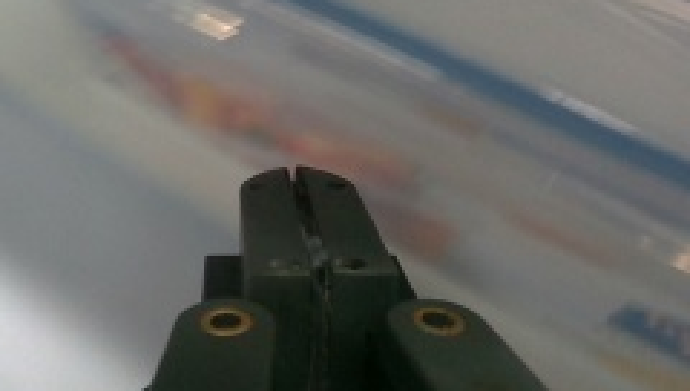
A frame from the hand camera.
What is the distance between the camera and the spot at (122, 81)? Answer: Approx. 18.4 cm.
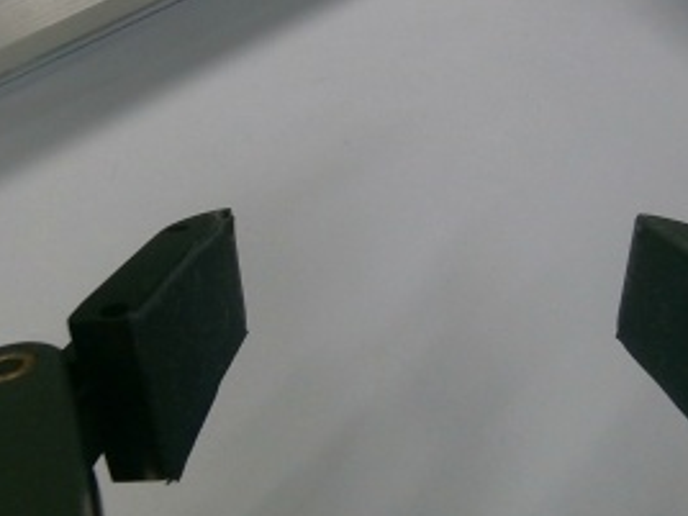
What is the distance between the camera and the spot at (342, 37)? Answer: Approx. 24.4 cm.
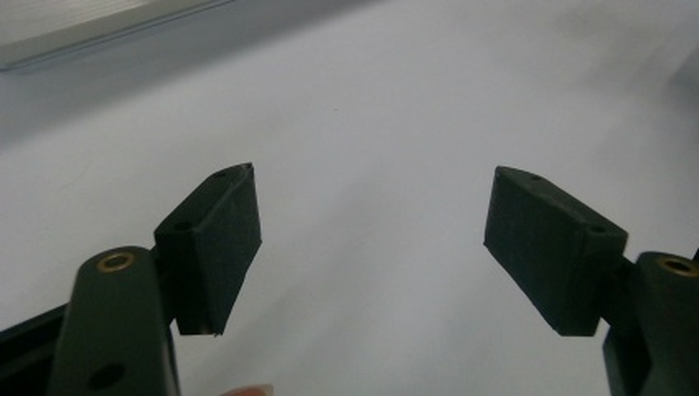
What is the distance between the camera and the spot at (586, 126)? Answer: Approx. 24.8 cm.
